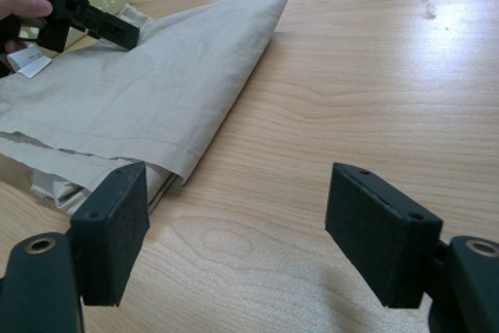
The white tag near (x=27, y=60) is roughly 2.8 cm across.
The distance from the camera to the cloth is 20.8 cm.
Seen from the camera, the white tag near (x=27, y=60) lies at a depth of 26.0 cm.
